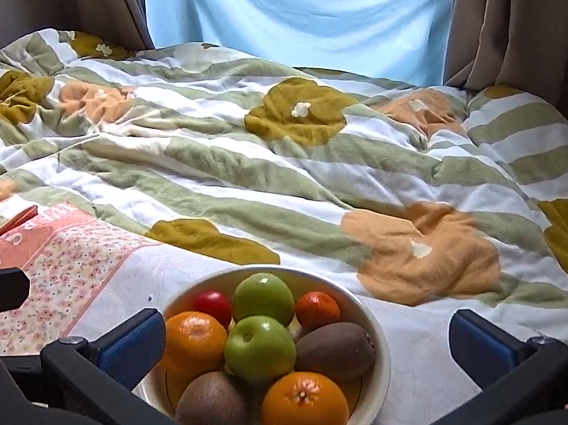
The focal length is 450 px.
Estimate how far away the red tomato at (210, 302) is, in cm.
40.4
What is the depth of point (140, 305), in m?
0.408
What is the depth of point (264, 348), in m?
0.308
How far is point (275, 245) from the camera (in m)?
0.737
